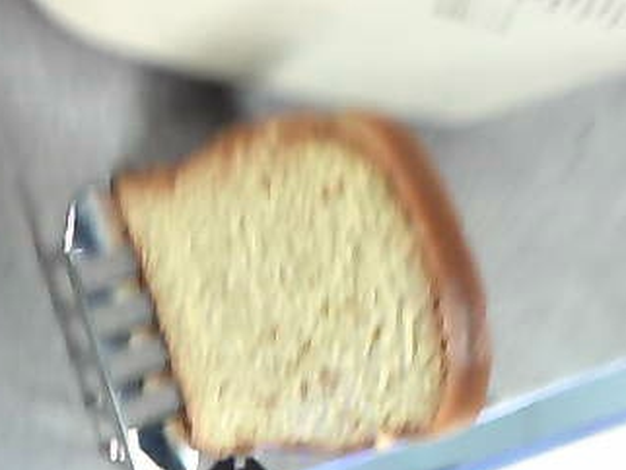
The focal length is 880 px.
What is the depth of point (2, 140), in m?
0.32
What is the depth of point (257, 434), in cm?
31.2
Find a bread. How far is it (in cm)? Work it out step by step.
Pixel: (310, 278)
Edges: (261, 124), (361, 446)
Size in the image = sqrt((361 - 261)**2 + (446 - 124)**2) = 337 px
True size ~ 10.8 cm
Distance = focal length * true size / size in the image = 880 * 10.8 / 337 = 28.2 cm
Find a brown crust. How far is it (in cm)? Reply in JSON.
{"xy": [370, 134], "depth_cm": 26.0}
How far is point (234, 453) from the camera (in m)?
0.33
